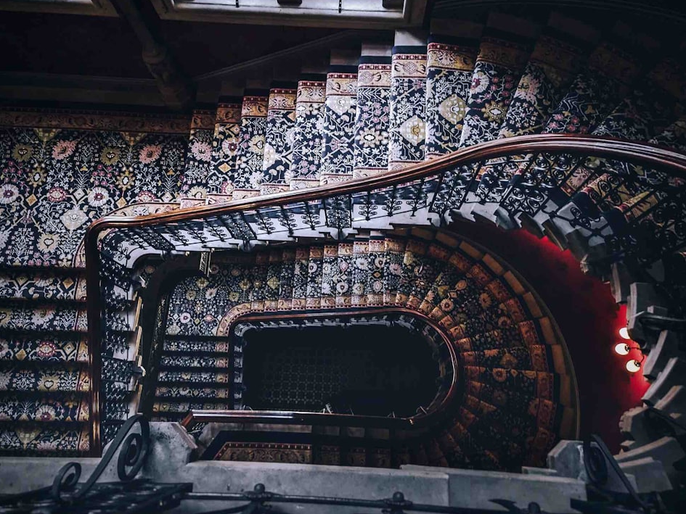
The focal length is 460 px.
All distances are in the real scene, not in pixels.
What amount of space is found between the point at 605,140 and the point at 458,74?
1935mm

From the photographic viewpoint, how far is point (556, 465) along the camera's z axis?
2.23 metres

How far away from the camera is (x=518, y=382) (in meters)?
4.82

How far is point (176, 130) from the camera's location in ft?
18.0

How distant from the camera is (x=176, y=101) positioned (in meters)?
5.34

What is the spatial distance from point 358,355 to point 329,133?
359cm

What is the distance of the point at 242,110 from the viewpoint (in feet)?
16.8

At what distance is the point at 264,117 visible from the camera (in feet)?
16.6

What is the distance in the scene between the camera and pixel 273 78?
5.21 meters

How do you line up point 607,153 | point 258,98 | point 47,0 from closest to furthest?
point 607,153 → point 47,0 → point 258,98

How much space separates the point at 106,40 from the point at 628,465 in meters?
5.76

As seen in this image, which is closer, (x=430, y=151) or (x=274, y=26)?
(x=430, y=151)

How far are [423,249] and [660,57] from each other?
277 centimetres

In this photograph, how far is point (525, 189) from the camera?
3.14 m

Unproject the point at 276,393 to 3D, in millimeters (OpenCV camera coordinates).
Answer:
(-940, 1943, 6494)

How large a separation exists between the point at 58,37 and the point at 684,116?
5735mm

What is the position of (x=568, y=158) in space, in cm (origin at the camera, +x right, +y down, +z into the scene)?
(146, -64, 295)

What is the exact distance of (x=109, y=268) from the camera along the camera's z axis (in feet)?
12.7

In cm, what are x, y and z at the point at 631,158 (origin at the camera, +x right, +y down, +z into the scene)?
(145, -49, 229)

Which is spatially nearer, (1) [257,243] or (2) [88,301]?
(2) [88,301]

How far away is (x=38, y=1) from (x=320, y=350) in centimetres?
507

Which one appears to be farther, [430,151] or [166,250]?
[166,250]

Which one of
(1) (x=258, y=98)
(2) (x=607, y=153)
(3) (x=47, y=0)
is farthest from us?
(1) (x=258, y=98)
